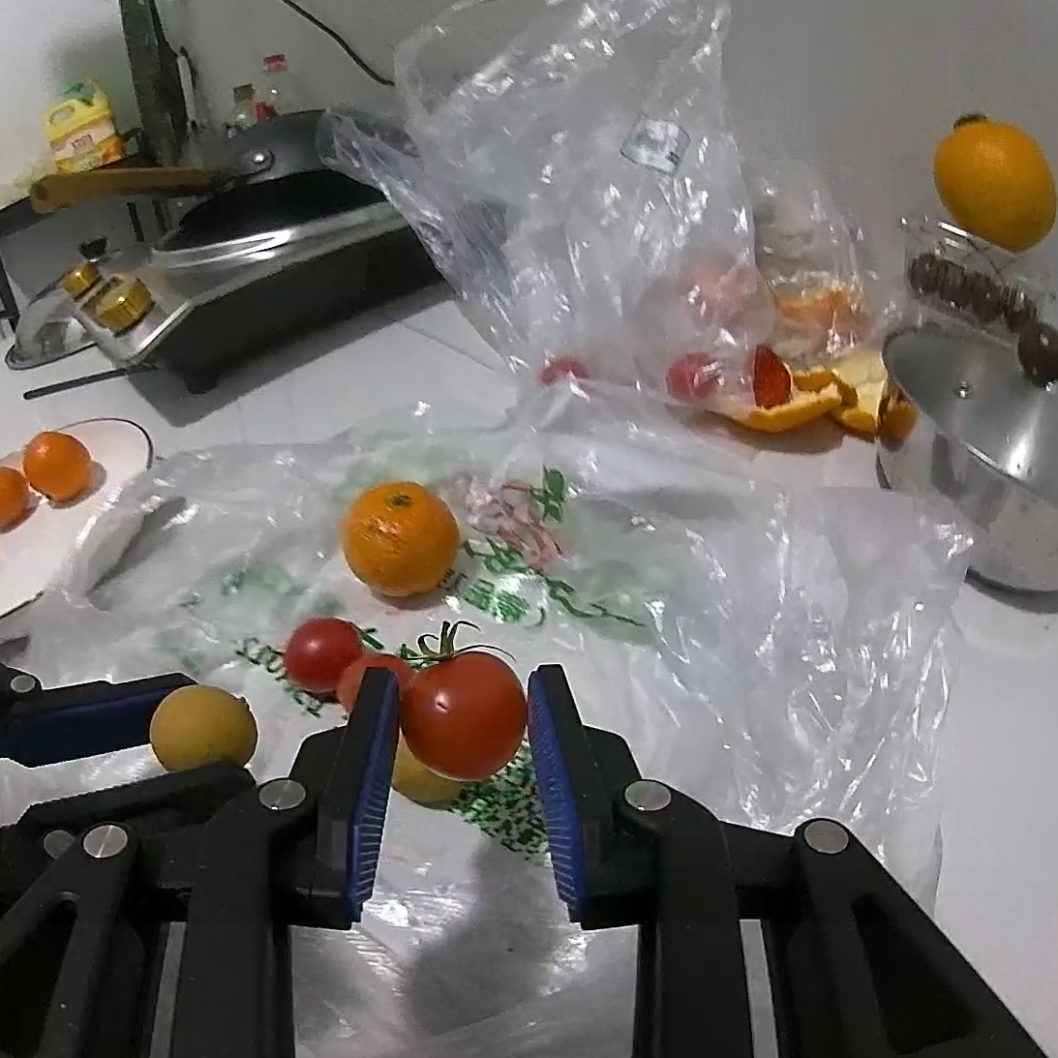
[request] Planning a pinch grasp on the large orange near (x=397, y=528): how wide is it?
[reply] 4.4cm.
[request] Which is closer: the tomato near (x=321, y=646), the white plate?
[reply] The tomato.
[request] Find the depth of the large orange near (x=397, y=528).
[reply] 21.6cm.
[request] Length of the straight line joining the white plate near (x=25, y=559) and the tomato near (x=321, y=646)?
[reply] 21.4cm.
